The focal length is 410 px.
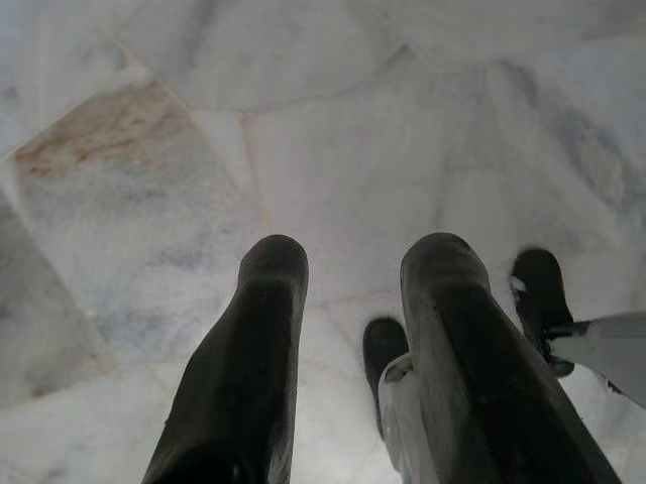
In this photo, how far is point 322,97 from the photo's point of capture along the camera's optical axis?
0.606 m

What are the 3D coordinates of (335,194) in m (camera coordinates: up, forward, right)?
(0.072, 0.610, 0.013)

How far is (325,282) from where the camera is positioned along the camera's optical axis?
0.615 meters

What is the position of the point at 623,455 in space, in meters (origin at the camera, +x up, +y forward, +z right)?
(-0.322, 0.618, 0.449)

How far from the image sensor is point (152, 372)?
62.1 centimetres

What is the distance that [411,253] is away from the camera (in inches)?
4.45

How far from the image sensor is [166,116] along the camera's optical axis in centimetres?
61.1

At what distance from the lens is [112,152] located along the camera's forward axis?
0.614 m

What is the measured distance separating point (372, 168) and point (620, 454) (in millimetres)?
571

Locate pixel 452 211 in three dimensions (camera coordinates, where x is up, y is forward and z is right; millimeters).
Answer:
(47, 609, 187)

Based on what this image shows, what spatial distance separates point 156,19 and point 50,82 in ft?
0.612

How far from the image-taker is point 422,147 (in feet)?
1.991

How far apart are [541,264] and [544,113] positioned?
9.31 inches

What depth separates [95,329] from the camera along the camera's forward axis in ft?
2.033

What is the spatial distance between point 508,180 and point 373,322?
29.0 cm

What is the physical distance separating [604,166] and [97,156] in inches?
29.83

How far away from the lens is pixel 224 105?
1.996ft

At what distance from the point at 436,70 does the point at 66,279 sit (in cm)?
64.0
